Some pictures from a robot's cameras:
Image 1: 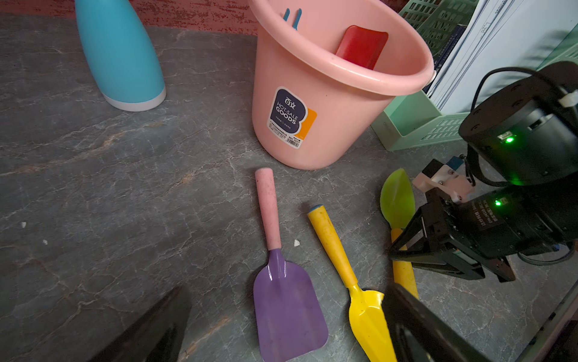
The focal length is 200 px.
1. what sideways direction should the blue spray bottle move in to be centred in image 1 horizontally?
Right
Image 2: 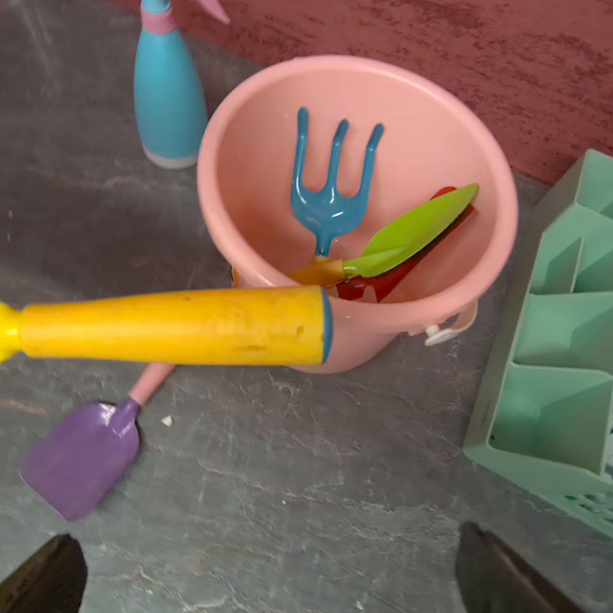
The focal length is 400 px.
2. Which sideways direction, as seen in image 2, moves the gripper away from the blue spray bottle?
Right
